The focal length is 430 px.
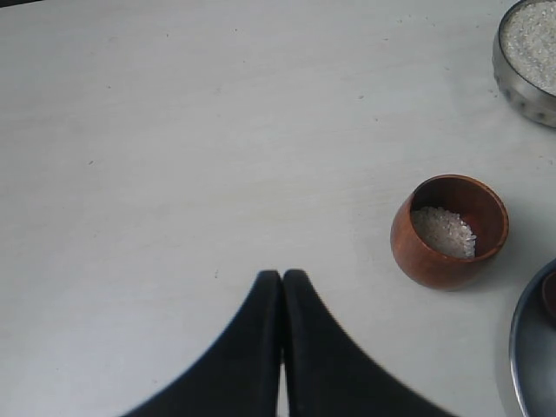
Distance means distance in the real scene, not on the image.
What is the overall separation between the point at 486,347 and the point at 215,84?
0.361 meters

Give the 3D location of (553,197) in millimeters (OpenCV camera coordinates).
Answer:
(244, 7, 381)

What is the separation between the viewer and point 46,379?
1.134 feet

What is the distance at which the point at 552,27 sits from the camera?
404mm

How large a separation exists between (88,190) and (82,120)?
9.1 centimetres

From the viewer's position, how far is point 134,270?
1.254 ft

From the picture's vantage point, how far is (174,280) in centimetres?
37.5

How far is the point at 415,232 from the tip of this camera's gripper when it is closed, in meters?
0.197

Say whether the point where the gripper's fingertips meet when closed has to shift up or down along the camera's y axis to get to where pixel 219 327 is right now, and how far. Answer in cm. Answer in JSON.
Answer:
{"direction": "down", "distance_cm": 8.2}

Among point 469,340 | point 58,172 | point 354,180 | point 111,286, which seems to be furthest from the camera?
point 58,172

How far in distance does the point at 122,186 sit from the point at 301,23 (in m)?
0.280

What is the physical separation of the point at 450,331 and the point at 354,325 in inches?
2.91

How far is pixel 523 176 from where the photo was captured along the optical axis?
1.290ft

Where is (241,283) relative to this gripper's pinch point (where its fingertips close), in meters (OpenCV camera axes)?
(-0.032, 0.050, 0.249)

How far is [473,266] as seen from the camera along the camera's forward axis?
289mm

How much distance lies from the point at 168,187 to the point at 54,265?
12.2cm

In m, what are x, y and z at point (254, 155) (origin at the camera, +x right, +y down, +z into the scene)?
(-0.022, -0.034, 0.429)

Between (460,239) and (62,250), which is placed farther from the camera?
(62,250)

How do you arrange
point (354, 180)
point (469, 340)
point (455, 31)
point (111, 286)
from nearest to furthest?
point (469, 340) → point (111, 286) → point (354, 180) → point (455, 31)

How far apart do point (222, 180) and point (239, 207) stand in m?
0.035

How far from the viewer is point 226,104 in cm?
46.3

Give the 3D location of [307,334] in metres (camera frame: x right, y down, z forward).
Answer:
(0.006, 0.028, 0.082)

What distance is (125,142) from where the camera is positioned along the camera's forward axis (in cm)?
45.0

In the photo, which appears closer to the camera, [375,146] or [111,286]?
[111,286]

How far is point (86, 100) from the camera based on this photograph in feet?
1.581

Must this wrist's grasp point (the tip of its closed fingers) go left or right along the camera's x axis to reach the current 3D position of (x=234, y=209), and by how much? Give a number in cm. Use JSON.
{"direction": "left", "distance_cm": 4.2}

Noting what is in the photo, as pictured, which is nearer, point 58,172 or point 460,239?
point 460,239
